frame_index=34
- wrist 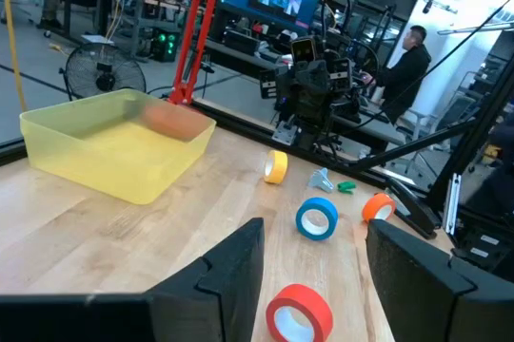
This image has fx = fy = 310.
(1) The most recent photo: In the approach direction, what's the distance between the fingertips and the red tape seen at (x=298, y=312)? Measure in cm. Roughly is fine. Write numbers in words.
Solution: fifteen centimetres
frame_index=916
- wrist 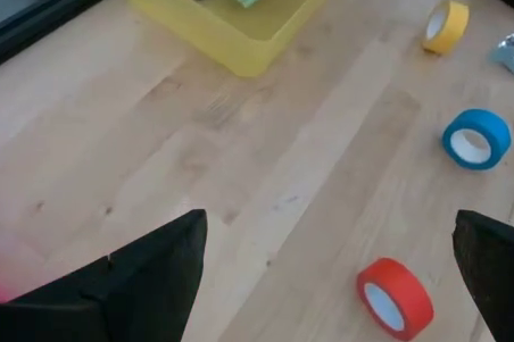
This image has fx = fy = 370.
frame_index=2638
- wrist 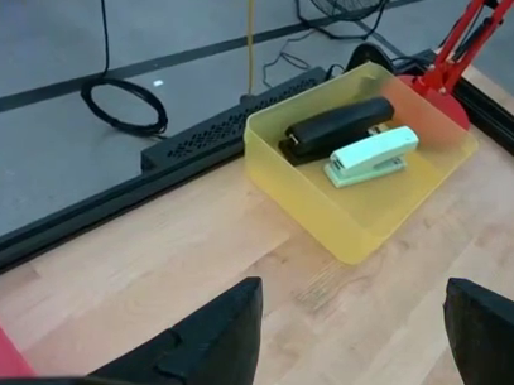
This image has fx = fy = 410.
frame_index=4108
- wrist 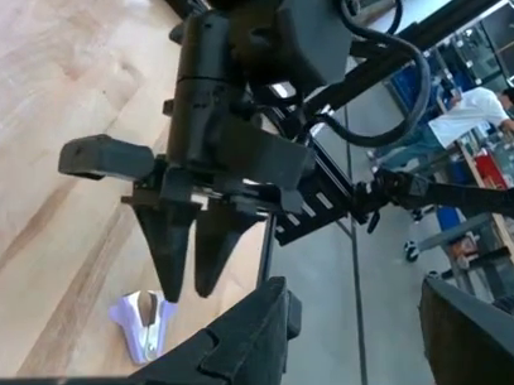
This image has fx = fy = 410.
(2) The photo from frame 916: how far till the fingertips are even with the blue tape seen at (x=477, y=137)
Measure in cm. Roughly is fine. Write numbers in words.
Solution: twenty-seven centimetres
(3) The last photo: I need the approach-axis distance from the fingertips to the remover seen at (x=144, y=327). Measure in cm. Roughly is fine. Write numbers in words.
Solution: seventeen centimetres
